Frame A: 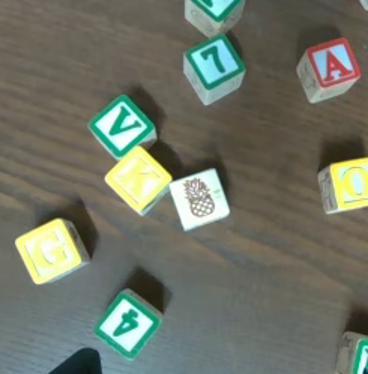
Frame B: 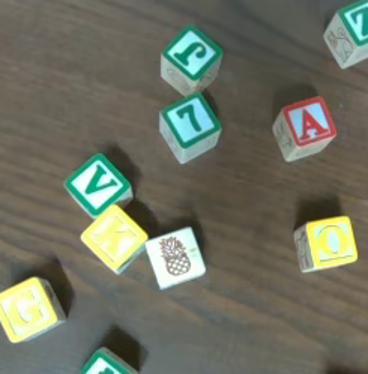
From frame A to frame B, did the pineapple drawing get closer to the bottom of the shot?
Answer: yes
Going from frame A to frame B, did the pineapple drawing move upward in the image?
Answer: no
